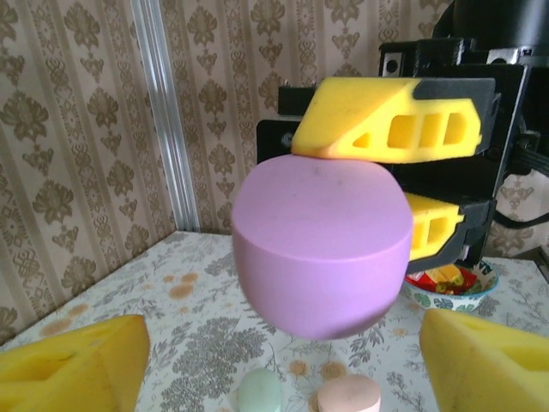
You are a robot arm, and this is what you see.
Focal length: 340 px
Q1. Which one's nearer, the lilac-pink charging case seen at (x=322, y=227) or the patterned bowl seen at (x=467, y=302)?
A1. lilac-pink charging case

Q2. Check whether the lilac-pink charging case seen at (x=322, y=227) measures more than 6.6cm from side to side. (Y/N)
A2. N

Q3. I'd like to know the distance between the patterned bowl seen at (x=467, y=302) and the lilac-pink charging case seen at (x=322, y=227). Use cm. Leave out the unit.
A3. 40.4

